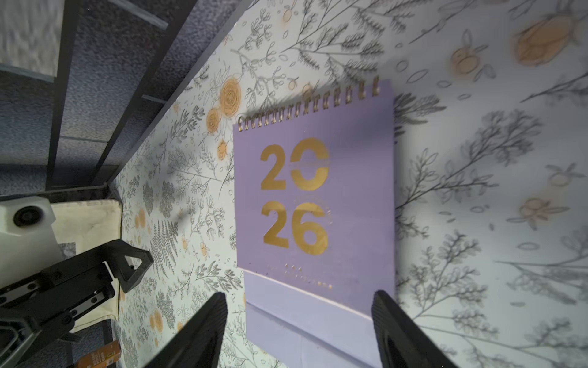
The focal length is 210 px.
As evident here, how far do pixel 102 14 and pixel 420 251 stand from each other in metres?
0.387

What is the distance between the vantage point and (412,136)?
12.2 cm

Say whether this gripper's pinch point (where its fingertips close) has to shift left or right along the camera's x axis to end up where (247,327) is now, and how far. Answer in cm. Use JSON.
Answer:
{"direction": "left", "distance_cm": 5.5}

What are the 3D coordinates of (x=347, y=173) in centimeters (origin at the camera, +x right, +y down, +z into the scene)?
(3.2, -0.7, 13.2)

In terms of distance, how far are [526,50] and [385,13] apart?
0.242 feet

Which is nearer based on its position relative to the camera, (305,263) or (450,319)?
(450,319)

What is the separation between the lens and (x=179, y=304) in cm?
34.1

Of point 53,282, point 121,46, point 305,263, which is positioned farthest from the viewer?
point 121,46

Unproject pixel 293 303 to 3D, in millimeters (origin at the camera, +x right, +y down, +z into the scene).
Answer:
(-3, 97, 181)

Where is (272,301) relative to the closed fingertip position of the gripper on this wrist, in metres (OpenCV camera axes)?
(-0.024, 0.053, 0.102)

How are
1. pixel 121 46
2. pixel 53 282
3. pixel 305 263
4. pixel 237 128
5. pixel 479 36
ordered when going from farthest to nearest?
pixel 121 46, pixel 53 282, pixel 237 128, pixel 305 263, pixel 479 36

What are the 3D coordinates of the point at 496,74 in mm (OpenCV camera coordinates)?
(98, -51, 100)

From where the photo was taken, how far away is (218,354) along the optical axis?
8.9cm

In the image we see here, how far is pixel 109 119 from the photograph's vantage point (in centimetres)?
39.7

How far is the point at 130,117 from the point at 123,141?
0.332ft

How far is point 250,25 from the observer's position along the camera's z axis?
204 mm

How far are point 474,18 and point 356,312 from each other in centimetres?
17.2

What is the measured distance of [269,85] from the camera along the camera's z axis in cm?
19.2

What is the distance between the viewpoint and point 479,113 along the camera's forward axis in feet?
0.343

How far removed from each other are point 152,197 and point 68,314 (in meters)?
0.207

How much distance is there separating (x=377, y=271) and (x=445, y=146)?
0.077m

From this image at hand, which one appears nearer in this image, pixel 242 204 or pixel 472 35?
pixel 472 35

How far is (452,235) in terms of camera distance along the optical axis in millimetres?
114

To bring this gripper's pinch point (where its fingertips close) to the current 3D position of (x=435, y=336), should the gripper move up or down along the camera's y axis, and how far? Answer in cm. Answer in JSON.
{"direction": "down", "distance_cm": 3.3}

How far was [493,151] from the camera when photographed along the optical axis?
0.103 meters

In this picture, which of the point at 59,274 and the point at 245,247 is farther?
the point at 59,274

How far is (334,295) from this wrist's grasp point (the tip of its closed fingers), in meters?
0.063
